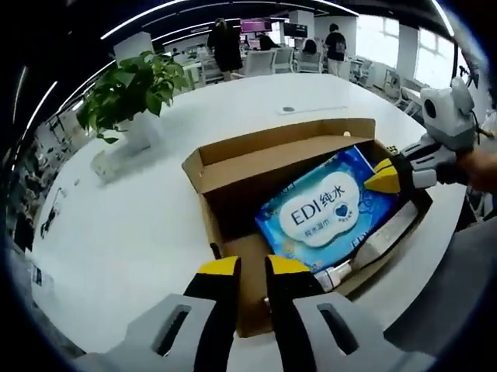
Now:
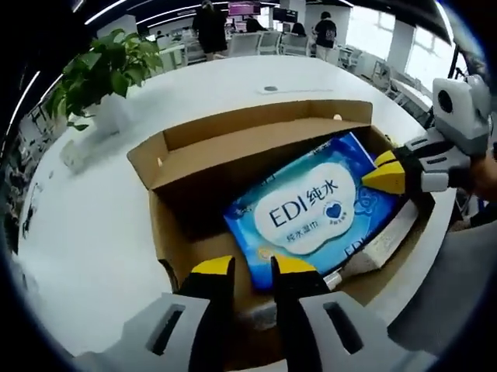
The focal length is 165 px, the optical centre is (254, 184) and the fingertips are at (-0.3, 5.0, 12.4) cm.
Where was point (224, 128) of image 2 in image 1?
[251, 146]
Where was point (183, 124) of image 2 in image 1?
[216, 142]
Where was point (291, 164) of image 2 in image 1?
[307, 174]
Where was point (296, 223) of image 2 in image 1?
[312, 221]
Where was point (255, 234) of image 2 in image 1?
[280, 232]
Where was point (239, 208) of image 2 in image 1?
[267, 212]
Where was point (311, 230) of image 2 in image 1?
[324, 227]
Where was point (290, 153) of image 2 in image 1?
[307, 166]
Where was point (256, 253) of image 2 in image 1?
[281, 247]
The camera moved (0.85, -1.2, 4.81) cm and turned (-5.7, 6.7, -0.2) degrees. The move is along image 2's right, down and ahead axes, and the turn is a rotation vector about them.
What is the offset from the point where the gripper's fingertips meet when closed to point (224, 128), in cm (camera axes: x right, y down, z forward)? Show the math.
Same point in image 1: (251, 146)
Lens distortion: small
With the camera's turn undone = (251, 146) rotated by (5.7, -6.7, 0.2) degrees = (231, 128)
Disparity in x = 231 - 224 = 7 px, too small to triangulate
Depth by eye ≈ 26.7 cm
Right of the camera ≈ -5.2 cm
Down from the camera ≈ -9.6 cm
From the fingertips = (right, down, depth) - fingertips = (-5.2, -9.6, 26.7) - (-0.3, 5.0, 12.4) = (-4.9, -14.6, 14.3) cm
If I closed now, would that point be between the fingertips? no
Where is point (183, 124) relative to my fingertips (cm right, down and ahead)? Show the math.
Same point in image 1: (216, 142)
Lens distortion: too large to triangulate
Depth by eye ≈ 23.9 cm
Right of the camera ≈ -11.6 cm
Down from the camera ≈ -9.8 cm
From the fingertips = (right, down, depth) - fingertips = (-11.6, -9.8, 23.9) - (-0.3, 5.0, 12.4) = (-11.3, -14.8, 11.5) cm
If I closed now, would that point be between the fingertips? no
